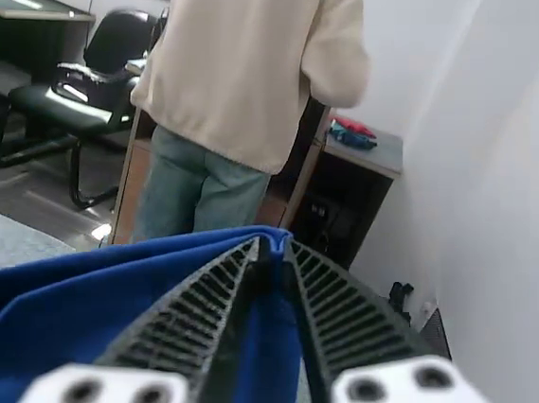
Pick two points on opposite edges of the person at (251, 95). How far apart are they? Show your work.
Actual span: about 60.4 cm
Opposite edges: (133, 95), (363, 95)
Apparent span = 363 - 133 = 230 px
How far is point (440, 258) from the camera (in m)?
1.389
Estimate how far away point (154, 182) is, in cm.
117.3
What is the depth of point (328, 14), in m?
0.975
